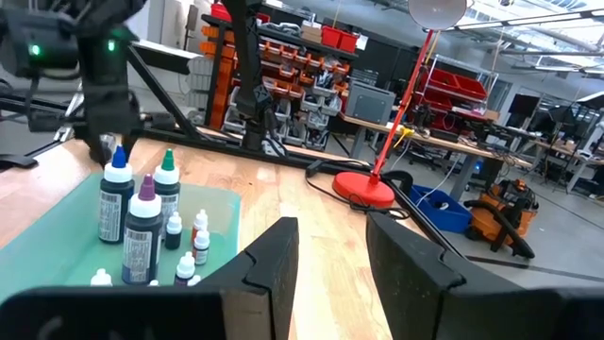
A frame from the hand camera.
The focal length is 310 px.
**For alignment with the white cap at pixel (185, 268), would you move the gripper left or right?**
left

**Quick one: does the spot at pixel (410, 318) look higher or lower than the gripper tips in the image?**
lower

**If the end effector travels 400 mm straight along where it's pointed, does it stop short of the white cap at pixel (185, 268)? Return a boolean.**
false

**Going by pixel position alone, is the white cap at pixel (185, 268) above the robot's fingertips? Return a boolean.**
false

